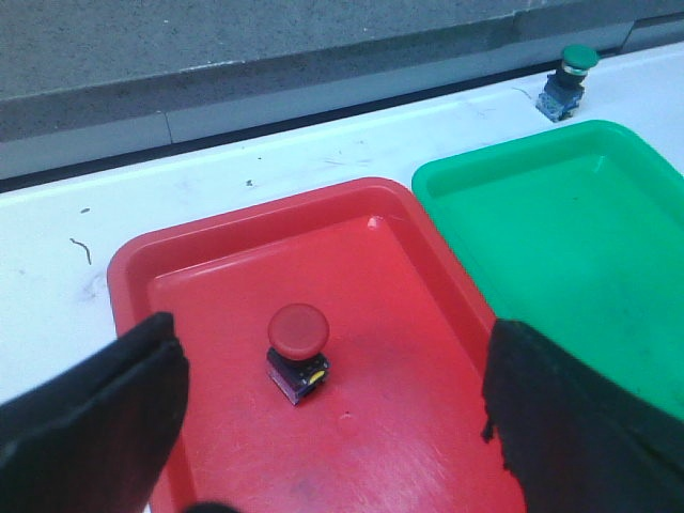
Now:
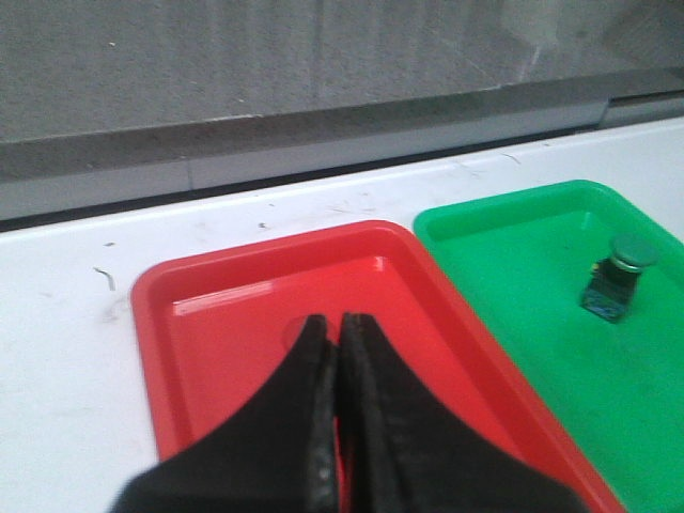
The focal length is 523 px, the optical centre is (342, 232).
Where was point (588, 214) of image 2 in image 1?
[601, 158]
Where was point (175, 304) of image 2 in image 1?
[157, 278]
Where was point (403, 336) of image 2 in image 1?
[398, 306]
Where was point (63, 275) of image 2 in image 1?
[41, 246]
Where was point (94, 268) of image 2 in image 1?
[70, 239]
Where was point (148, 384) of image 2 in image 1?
hidden
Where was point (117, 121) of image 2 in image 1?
[80, 75]
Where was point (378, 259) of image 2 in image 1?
[374, 219]
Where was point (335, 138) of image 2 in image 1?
[326, 81]
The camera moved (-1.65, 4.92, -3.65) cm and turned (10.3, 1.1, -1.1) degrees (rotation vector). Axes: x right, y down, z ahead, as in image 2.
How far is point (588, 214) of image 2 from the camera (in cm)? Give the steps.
Match in image 1: (601, 158)
Lens distortion: small
Without the rotation = (601, 158) rotated by (-10.3, -1.1, 1.1) degrees = (587, 258)
Disparity in y = 258 - 214 = 44 px
Pixels from centre = 258 - 232 = 26 px
Depth = (focal length * move down - pixels from centre * move ahead) / disparity = (523 * 4.92 - 26 * (-3.65)) / 44 = (2573.16 - (-94.9)) / 44 = 2668.06 / 44 = 60.6 cm
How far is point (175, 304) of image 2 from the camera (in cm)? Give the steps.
Match in image 1: (157, 278)
Lens distortion: small
Without the rotation = (157, 278) rotated by (-10.3, -1.1, 1.1) degrees = (138, 372)
Disparity in y = 372 - 304 = 68 px
Pixels from centre = 372 - 232 = 140 px
Depth = (focal length * move down - pixels from centre * move ahead) / disparity = (523 * 4.92 - 140 * (-3.65)) / 68 = (2573.16 - (-511)) / 68 = 3084.16 / 68 = 45.4 cm
